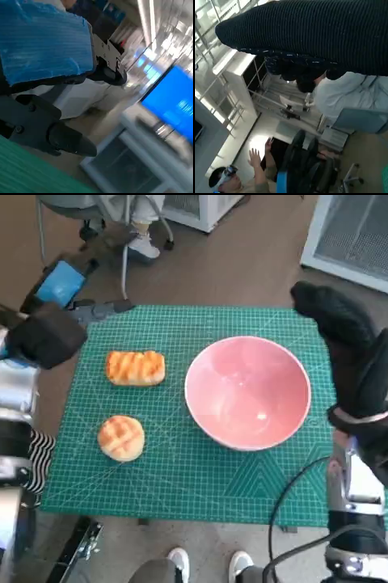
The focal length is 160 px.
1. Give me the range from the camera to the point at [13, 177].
Roughly 29.8 centimeters.
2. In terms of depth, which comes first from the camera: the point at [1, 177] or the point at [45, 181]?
The point at [1, 177].
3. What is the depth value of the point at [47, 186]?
Roughly 32.6 centimeters.
